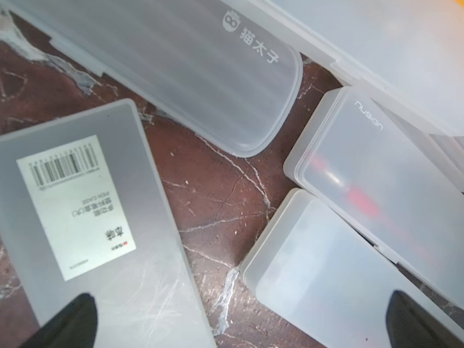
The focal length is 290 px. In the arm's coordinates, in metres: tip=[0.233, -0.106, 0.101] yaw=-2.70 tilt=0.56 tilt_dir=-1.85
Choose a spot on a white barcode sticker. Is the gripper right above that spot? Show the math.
White barcode sticker: pixel (93, 240)
Spot straight below the gripper: (183, 218)
Error right in the picture ~ -0.047 m
Error up in the picture ~ 0.003 m
Picture right, in the arm's axes = (cos(yaw), sin(yaw)) = (cos(-2.70), sin(-2.70)) = (-0.904, -0.427)
Picture up, in the arm's axes = (-sin(yaw), cos(yaw)) = (0.427, -0.904)
Move = error right * picture right + error up * picture up = -0.047 * (-0.904, -0.427) + 0.003 * (0.427, -0.904) = (0.044, 0.017) m
New position = tip + move = (0.233, -0.106) + (0.044, 0.017) = (0.277, -0.089) m
Length of the move = sqrt(0.044**2 + 0.017**2) = 0.047 m
Lined up (within 0.02 m)? 0.047 >= 0.02, so no
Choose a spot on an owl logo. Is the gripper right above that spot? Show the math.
Owl logo: pixel (232, 22)
Spot straight below the gripper: (183, 218)
Error right in the picture ~ 0.026 m
Error up in the picture ~ 0.107 m
Picture right, in the arm's axes = (cos(yaw), sin(yaw)) = (cos(-2.70), sin(-2.70)) = (-0.904, -0.427)
Picture up, in the arm's axes = (-sin(yaw), cos(yaw)) = (0.427, -0.904)
Move = error right * picture right + error up * picture up = 0.026 * (-0.904, -0.427) + 0.107 * (0.427, -0.904) = (0.022, -0.108) m
New position = tip + move = (0.233, -0.106) + (0.022, -0.108) = (0.255, -0.214) m
Length of the move = sqrt(0.022**2 + (-0.108)**2) = 0.110 m
Lined up (within 0.02 m)? 0.110 >= 0.02, so no
